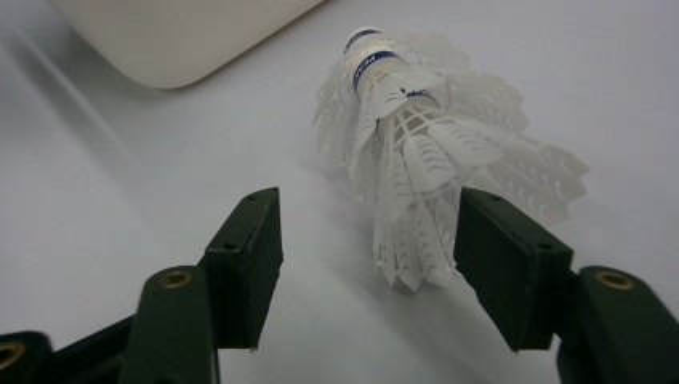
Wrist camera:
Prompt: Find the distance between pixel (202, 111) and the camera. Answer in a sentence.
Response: The camera is 189 millimeters from pixel (202, 111).

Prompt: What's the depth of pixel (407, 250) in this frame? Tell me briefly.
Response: Estimated at 110 millimeters.

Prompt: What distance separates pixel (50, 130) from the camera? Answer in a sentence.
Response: Its depth is about 194 millimeters.

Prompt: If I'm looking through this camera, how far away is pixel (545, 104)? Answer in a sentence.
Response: The camera is 165 millimeters from pixel (545, 104).

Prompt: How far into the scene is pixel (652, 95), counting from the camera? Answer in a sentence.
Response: It's 162 millimeters away.

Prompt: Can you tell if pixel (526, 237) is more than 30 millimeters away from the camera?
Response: yes

